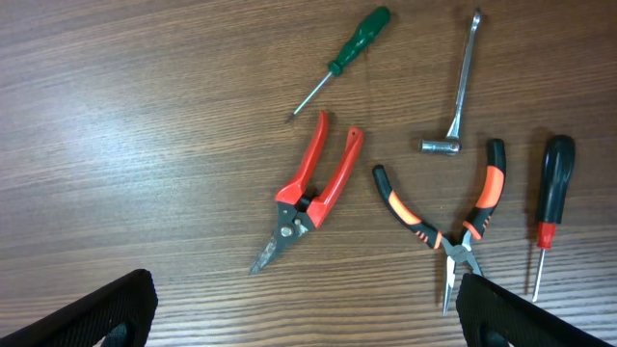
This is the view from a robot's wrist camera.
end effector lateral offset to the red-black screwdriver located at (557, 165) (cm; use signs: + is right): 21.2
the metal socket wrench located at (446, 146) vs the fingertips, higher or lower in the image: higher
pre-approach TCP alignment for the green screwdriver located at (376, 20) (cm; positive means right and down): 6.2, -7.9
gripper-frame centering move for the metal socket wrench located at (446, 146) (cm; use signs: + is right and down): 12.4, 2.2
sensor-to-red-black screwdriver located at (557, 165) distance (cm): 26.2
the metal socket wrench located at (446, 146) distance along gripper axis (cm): 19.0
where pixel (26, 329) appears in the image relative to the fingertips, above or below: below
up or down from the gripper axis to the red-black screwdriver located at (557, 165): down
